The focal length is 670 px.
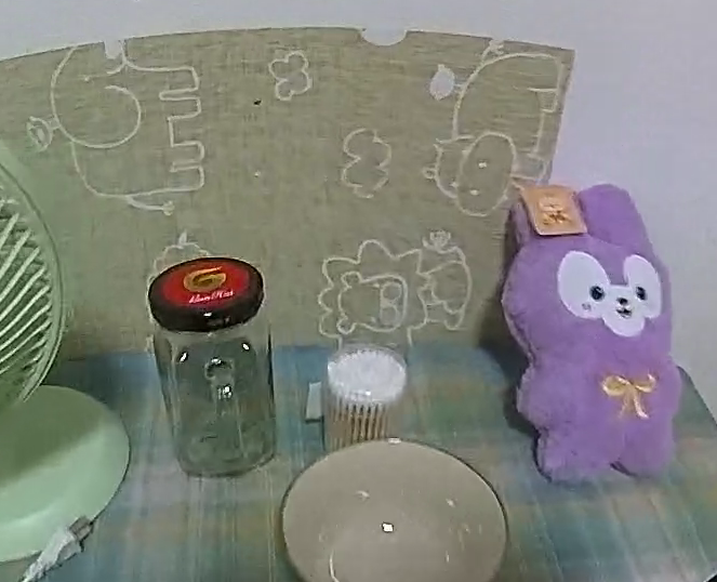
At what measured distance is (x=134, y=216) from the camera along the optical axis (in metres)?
0.492

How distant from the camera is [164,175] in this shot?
0.479 meters

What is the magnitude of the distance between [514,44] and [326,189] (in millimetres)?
179

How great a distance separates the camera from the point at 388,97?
470mm

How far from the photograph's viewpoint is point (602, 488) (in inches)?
18.18

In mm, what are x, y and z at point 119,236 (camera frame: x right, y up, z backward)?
(-183, 50, -498)

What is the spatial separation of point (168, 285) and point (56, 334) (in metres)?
0.105

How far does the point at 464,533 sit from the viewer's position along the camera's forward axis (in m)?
0.364

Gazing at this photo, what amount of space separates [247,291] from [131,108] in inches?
6.68

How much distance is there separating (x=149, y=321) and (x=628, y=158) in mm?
416

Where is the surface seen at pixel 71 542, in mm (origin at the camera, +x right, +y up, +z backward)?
(-186, -154, -377)

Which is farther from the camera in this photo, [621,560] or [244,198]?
[244,198]

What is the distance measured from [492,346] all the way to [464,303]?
54 millimetres

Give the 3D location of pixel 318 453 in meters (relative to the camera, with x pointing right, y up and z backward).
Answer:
(-0.029, -0.120, -0.478)

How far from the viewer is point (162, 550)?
395 mm

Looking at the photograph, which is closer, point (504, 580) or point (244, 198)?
point (504, 580)

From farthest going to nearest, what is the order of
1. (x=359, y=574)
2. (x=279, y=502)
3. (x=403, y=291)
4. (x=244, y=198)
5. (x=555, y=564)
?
(x=403, y=291) → (x=244, y=198) → (x=279, y=502) → (x=555, y=564) → (x=359, y=574)

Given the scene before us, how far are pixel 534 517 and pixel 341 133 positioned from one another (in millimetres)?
306

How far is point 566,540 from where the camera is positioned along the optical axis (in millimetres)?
418

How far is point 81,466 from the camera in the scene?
1.415 feet

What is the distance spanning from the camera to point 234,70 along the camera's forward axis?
445mm

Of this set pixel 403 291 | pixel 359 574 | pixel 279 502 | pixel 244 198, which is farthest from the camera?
pixel 403 291
